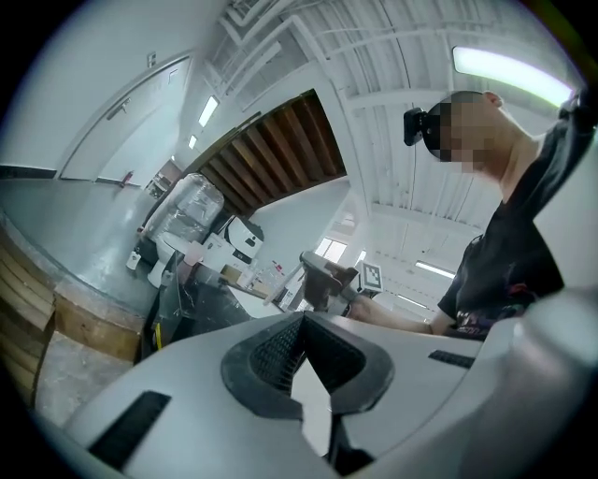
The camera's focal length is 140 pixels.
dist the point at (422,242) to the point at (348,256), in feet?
About 5.1 feet apart.
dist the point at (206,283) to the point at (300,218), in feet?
About 5.7 feet apart.
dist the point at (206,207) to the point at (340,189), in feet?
About 6.1 feet apart.
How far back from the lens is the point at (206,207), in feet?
Depth: 4.4 feet.
